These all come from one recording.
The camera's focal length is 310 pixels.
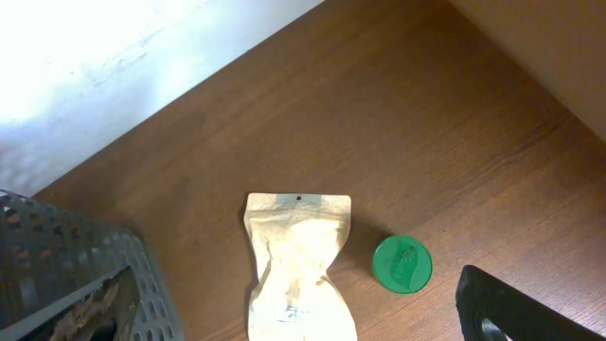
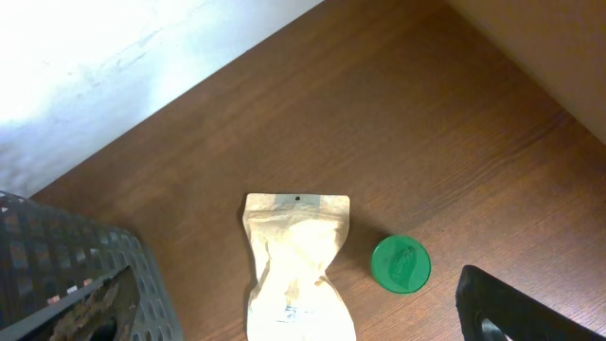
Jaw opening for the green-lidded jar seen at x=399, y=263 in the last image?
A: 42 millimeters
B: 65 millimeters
B: 65 millimeters
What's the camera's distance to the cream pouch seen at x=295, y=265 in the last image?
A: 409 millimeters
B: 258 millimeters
A: 409 millimeters
